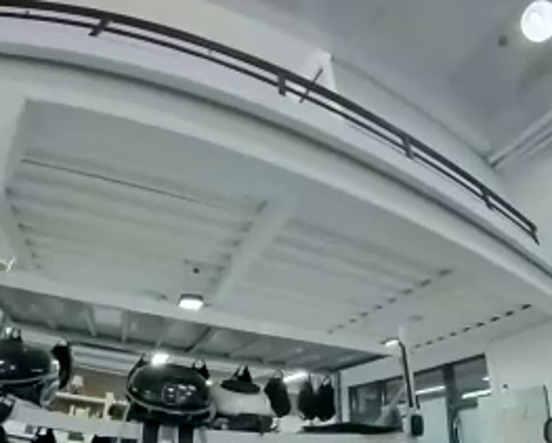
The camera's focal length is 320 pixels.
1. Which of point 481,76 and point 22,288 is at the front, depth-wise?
Point 481,76 and point 22,288 differ in depth, and the closer of them is point 22,288.
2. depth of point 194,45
Point 194,45 has a depth from the camera of 229 centimeters.
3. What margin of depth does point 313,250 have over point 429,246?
The difference in camera distance, point 313,250 minus point 429,246, is 51 centimeters.
